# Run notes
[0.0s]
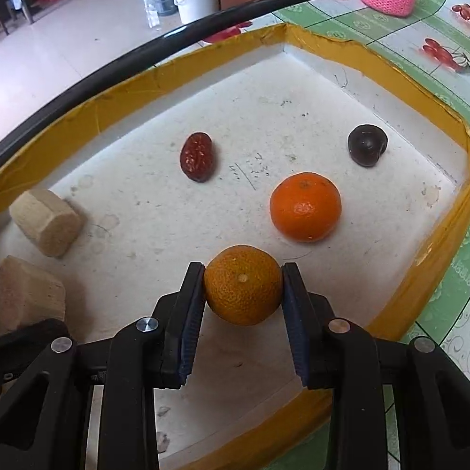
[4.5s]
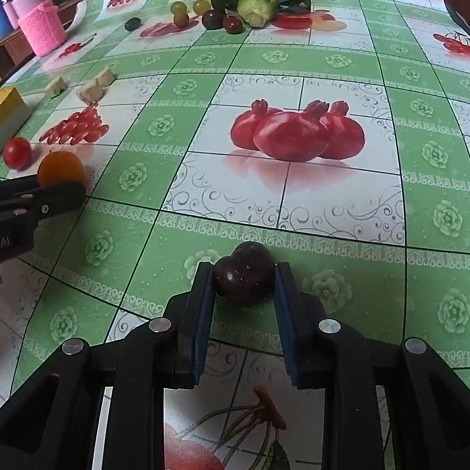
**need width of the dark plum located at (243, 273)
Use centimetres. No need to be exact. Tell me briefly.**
Close to 3 centimeters.

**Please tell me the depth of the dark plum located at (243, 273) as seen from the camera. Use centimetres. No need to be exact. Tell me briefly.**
Estimated at 11 centimeters.

